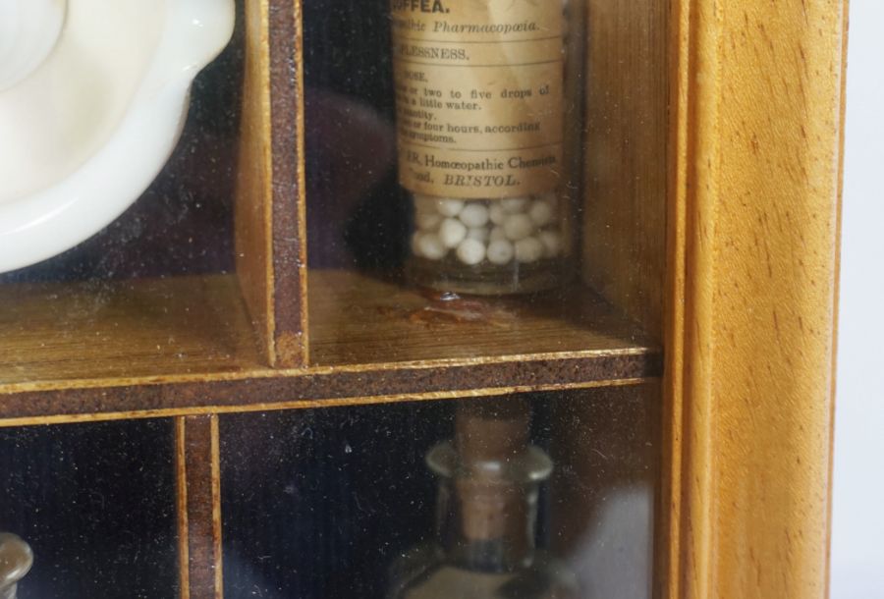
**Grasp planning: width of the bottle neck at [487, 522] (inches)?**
0.7 inches

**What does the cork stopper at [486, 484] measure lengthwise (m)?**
0.023 meters

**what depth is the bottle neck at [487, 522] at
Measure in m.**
0.339 meters

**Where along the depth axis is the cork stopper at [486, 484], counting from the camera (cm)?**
33.9 centimeters

